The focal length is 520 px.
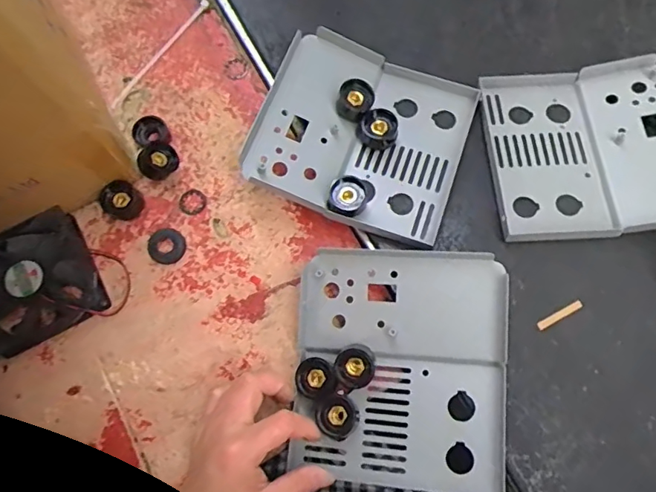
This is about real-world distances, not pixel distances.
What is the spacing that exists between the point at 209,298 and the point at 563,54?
39.6 centimetres

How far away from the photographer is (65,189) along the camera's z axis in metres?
0.445

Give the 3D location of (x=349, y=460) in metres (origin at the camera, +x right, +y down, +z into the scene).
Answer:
(0.017, 0.164, 0.396)

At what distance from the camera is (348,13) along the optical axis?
486 millimetres

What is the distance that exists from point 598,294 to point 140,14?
0.496m

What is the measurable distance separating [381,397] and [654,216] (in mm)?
258

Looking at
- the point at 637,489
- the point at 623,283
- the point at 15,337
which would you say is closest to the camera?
the point at 637,489

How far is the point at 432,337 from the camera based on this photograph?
400 millimetres

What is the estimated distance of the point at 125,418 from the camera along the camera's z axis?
429mm

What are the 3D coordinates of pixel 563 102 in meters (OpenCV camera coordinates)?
(0.213, -0.130, 0.460)

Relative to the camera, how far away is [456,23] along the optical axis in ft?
1.611

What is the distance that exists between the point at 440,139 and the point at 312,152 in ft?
0.376

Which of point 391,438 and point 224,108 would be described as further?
point 224,108

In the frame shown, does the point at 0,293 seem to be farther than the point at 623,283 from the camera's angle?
Yes

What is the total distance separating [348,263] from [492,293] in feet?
0.375

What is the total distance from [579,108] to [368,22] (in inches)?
8.20

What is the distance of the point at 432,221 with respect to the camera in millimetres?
429

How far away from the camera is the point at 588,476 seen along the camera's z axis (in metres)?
0.368

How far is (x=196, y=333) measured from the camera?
1.446ft

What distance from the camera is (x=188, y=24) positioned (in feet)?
1.690

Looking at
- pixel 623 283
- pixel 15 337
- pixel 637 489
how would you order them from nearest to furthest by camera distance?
pixel 637 489, pixel 623 283, pixel 15 337

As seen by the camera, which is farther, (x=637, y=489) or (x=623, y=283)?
(x=623, y=283)

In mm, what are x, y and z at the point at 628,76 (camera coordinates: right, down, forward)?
(266, -151, 448)
